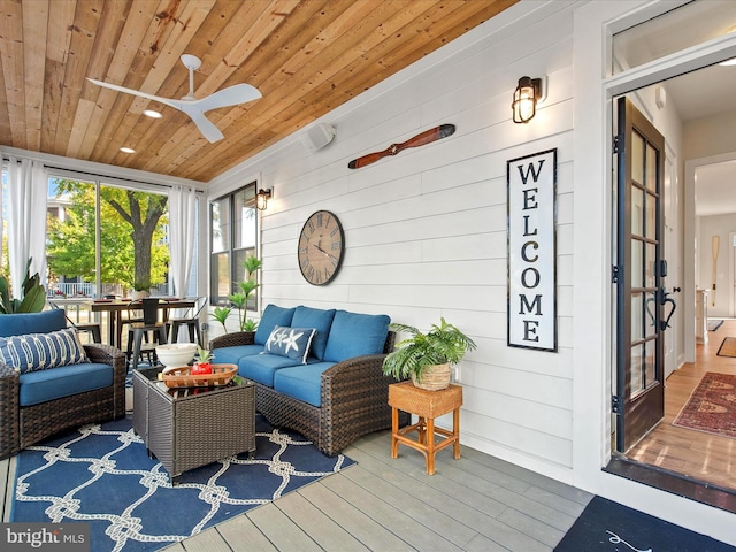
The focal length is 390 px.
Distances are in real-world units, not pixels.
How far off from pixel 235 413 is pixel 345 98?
291 cm

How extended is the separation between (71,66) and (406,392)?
3.58m

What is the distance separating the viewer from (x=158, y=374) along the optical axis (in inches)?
114

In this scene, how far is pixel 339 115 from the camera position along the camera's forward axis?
12.8 ft

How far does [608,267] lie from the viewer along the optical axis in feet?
6.99

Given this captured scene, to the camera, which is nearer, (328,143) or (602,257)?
(602,257)

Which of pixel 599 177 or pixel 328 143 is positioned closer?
pixel 599 177

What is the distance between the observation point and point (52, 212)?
5.48 metres

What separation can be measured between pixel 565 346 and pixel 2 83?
484 cm

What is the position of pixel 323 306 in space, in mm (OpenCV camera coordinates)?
(-469, 322, 4117)

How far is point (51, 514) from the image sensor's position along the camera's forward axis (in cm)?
193

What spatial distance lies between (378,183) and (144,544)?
2.87 m

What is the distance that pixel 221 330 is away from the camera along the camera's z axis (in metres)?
6.26

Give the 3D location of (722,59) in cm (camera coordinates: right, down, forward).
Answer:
(166, -101, 182)

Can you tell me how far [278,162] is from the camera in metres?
4.89

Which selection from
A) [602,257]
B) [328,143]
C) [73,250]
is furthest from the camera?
[73,250]

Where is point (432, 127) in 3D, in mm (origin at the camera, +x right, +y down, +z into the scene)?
(501, -1148, 3000)

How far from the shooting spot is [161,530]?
1.82 m

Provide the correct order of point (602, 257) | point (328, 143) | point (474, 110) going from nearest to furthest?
point (602, 257) < point (474, 110) < point (328, 143)

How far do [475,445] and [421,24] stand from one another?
2880mm

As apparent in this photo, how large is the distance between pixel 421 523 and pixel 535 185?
197cm

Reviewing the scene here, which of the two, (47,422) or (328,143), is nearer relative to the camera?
(47,422)

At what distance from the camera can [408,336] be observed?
320cm
